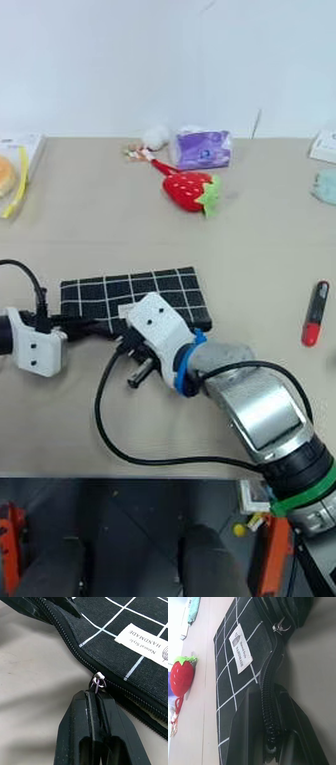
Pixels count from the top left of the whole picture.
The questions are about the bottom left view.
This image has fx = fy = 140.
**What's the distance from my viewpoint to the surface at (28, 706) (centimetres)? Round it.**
10 cm.

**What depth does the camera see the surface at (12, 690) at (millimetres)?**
107 mm or so.

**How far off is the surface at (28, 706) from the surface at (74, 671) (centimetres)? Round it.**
They're about 5 cm apart.

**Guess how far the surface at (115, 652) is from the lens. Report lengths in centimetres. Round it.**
Maybe 10 cm.

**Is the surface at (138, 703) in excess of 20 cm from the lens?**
No

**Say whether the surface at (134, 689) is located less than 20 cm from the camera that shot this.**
Yes

